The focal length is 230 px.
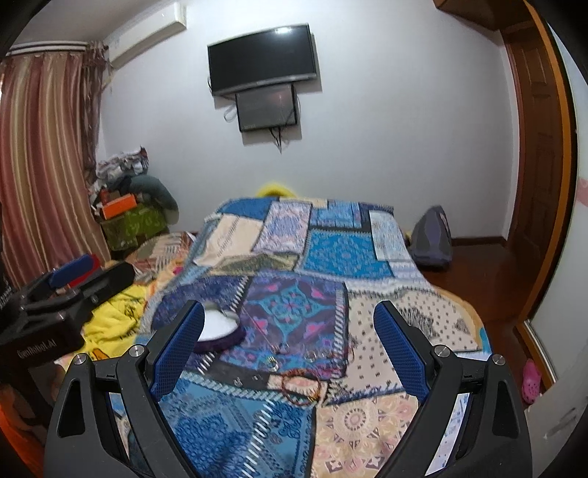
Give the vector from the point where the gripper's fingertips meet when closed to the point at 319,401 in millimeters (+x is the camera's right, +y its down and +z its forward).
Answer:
(43, 176, 120)

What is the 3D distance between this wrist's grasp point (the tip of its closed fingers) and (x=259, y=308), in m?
0.298

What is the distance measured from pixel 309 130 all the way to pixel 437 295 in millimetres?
1323

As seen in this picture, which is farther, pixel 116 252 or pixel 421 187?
pixel 116 252

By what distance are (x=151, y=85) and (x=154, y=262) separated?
1528 mm

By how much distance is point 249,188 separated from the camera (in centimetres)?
163.3

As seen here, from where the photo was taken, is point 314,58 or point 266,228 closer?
point 266,228

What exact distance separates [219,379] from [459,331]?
38.5 centimetres

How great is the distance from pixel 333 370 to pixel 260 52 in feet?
5.506

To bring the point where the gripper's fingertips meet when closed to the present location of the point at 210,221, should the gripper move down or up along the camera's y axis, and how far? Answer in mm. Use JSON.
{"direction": "up", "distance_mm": 121}

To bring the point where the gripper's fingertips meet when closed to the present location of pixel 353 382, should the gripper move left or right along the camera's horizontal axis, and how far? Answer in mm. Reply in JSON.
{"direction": "right", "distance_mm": 88}

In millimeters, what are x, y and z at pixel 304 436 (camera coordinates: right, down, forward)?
(22, 237, 204)

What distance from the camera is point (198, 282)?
49.3 centimetres

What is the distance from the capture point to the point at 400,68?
3.443 ft

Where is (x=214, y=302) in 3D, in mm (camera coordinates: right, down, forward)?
(-145, 119, 434)

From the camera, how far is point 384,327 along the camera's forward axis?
10.6 centimetres

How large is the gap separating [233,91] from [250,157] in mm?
505

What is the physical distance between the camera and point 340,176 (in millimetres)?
1489

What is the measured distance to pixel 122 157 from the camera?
1.375m

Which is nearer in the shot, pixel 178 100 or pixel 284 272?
pixel 284 272

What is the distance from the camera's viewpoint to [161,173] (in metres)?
1.664

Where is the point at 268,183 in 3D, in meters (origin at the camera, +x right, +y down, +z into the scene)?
(-0.134, -0.430, 1.594)

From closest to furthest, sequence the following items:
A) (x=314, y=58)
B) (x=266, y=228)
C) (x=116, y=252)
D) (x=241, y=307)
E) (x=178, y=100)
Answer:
(x=241, y=307) → (x=266, y=228) → (x=314, y=58) → (x=178, y=100) → (x=116, y=252)

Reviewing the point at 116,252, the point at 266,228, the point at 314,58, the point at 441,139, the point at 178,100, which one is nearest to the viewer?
the point at 266,228

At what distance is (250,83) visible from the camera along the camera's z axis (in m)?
1.215

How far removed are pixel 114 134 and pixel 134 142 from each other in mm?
318

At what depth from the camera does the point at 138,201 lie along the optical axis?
146.3 centimetres
